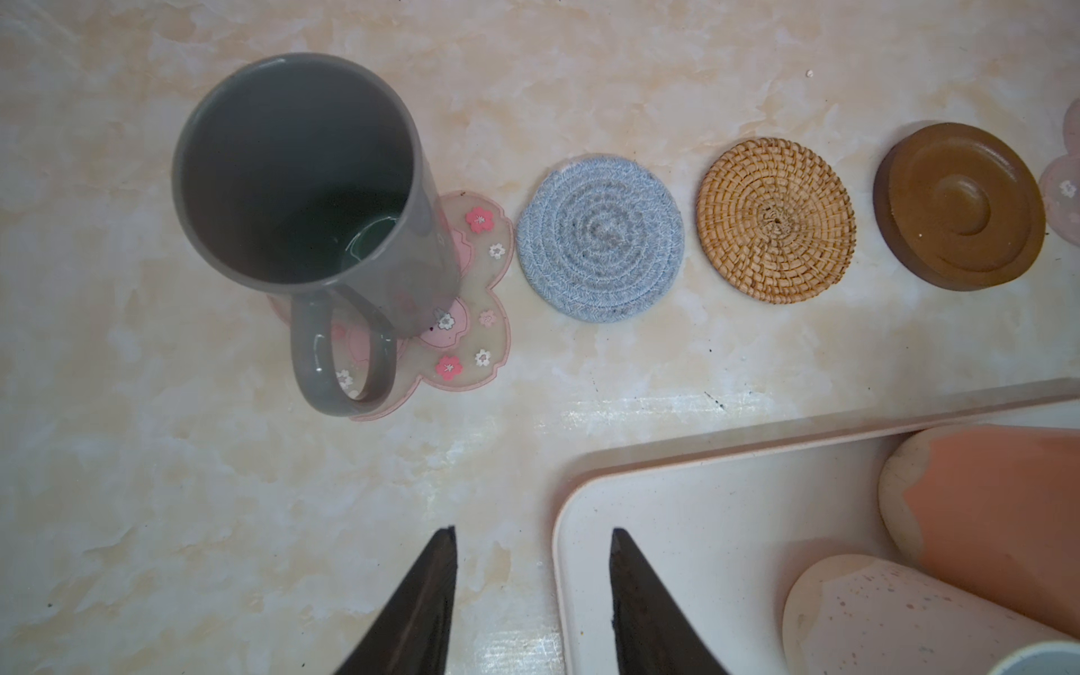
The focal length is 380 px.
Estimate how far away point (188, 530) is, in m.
0.211
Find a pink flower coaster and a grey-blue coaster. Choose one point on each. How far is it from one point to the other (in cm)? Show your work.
Pink flower coaster: at (455, 357), depth ≈ 23.2 cm
Grey-blue coaster: at (602, 221), depth ≈ 24.6 cm
Gap in the image plane ≈ 12.3 cm
Depth gap = 24.6 − 23.2 = 1.4 cm
Distance = √(gap in the image plane² + depth gap²) = √(12.3² + 1.4²) = 12.4 cm
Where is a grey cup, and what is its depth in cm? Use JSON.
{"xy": [305, 195], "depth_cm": 18.1}
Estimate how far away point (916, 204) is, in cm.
25.0
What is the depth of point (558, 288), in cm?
23.7
